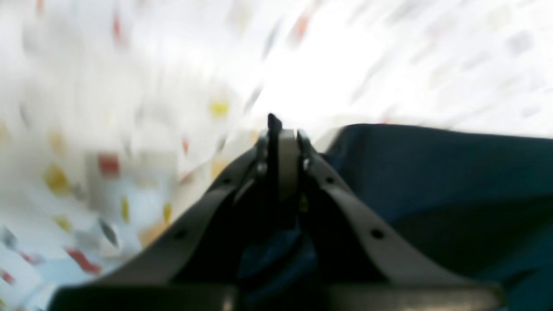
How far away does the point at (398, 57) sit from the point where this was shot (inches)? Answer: 5.5 in
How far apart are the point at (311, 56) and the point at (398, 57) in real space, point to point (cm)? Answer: 5.4 cm
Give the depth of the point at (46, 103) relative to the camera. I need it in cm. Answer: 11.9 cm
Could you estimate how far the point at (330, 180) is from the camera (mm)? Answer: 90 mm
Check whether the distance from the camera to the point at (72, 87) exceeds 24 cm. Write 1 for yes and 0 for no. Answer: 0
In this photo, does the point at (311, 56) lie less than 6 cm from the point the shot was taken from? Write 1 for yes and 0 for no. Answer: 0
